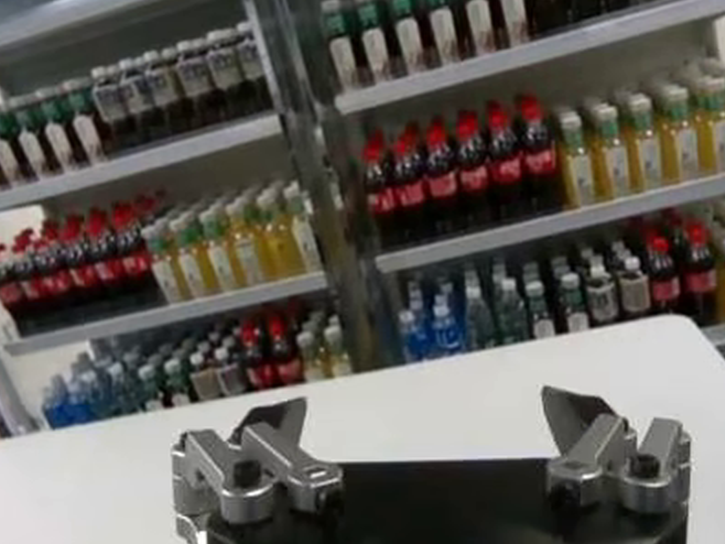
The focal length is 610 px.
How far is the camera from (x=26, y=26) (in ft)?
4.572

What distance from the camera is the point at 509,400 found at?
1.776ft

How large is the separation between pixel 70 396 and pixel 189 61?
2.963 ft

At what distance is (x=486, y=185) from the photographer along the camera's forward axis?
51.51 inches

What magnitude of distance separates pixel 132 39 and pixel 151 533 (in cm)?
143.4

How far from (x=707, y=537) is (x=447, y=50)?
1121 mm

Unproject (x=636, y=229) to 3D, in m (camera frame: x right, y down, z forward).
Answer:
(0.659, -0.101, 1.406)

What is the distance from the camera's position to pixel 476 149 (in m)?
1.301

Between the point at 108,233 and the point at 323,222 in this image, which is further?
the point at 108,233

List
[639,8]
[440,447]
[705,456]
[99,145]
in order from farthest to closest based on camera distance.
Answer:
[99,145] > [639,8] > [440,447] > [705,456]

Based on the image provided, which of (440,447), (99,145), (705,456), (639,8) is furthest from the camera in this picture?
(99,145)

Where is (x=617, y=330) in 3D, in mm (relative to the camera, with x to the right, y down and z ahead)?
(261, 60, 598)

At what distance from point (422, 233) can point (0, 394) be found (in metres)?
1.871

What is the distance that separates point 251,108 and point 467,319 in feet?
2.244

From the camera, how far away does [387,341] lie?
1.399m

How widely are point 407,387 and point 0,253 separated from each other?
1.363 m

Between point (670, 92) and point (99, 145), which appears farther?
point (99, 145)

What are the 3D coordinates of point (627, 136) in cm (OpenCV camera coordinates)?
(56.1, -28.6, 124.2)

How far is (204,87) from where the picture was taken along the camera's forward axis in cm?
138.9

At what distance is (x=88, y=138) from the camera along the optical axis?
145.8 centimetres

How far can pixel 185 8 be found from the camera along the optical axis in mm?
1515

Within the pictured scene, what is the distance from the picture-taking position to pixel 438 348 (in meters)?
1.413

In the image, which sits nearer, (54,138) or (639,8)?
(639,8)
